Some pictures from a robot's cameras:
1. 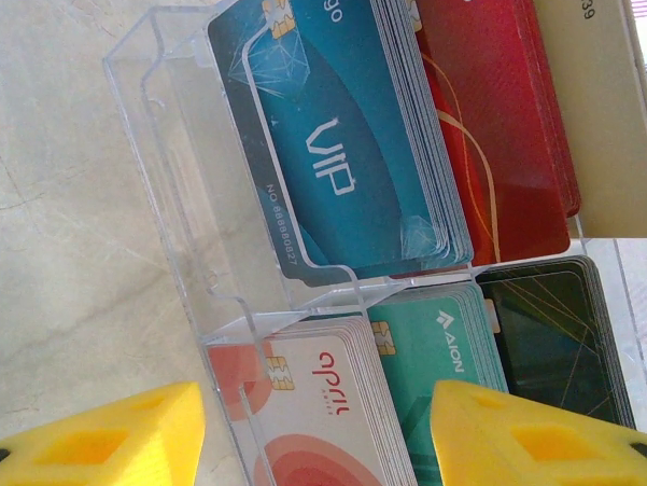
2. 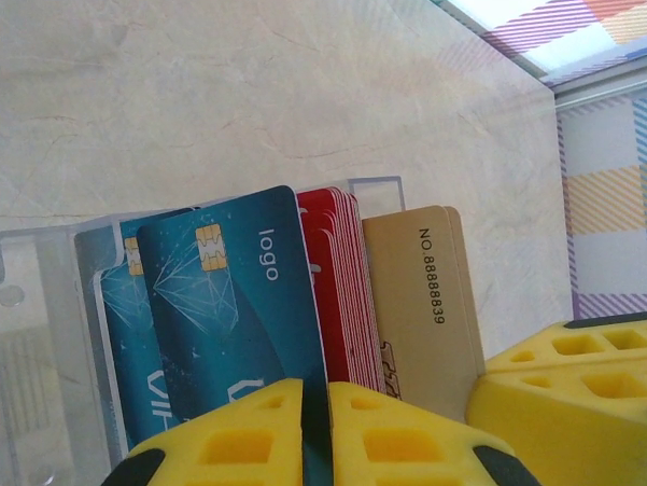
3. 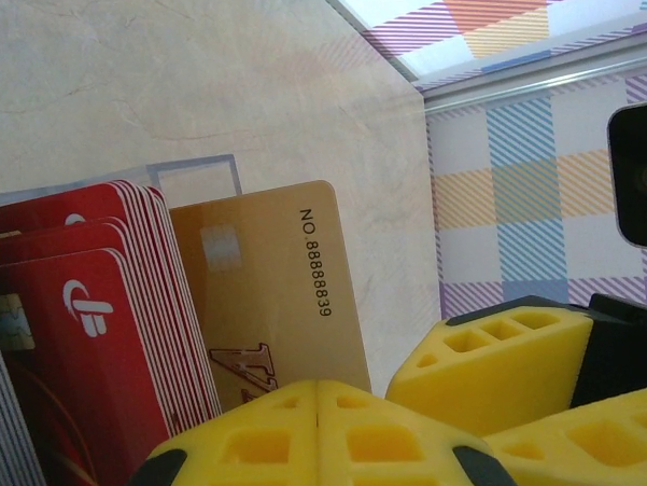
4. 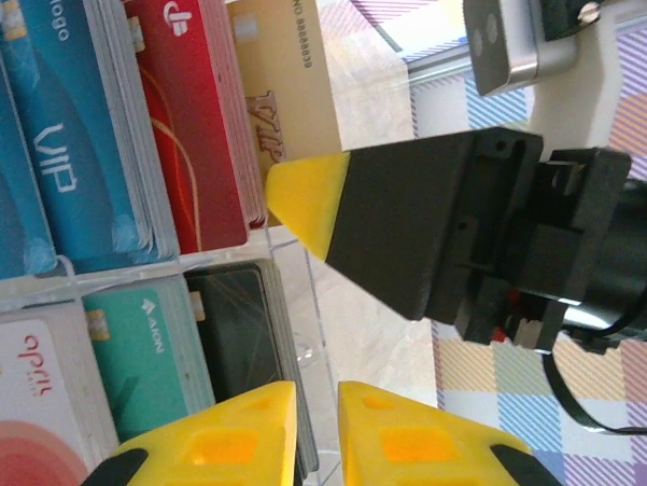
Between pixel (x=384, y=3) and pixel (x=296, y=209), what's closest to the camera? pixel (x=296, y=209)
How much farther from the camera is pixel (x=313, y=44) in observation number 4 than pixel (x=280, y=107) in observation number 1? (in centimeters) 2.7cm
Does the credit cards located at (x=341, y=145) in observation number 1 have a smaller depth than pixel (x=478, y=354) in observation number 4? yep
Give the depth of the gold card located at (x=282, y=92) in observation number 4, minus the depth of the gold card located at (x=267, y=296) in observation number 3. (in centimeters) 5.9cm
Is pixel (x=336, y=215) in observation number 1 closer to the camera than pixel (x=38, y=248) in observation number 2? yep
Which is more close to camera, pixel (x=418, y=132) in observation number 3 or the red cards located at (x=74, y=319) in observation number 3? the red cards located at (x=74, y=319) in observation number 3
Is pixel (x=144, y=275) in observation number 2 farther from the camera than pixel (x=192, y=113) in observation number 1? nope
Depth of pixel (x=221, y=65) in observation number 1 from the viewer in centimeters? 13.4cm
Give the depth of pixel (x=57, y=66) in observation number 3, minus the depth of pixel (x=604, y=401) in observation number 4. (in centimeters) -47.6cm
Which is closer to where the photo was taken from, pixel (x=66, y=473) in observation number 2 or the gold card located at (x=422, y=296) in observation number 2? the gold card located at (x=422, y=296) in observation number 2
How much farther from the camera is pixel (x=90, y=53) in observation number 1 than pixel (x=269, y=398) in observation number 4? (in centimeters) 5.4cm
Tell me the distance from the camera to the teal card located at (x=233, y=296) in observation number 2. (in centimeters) 9.8cm
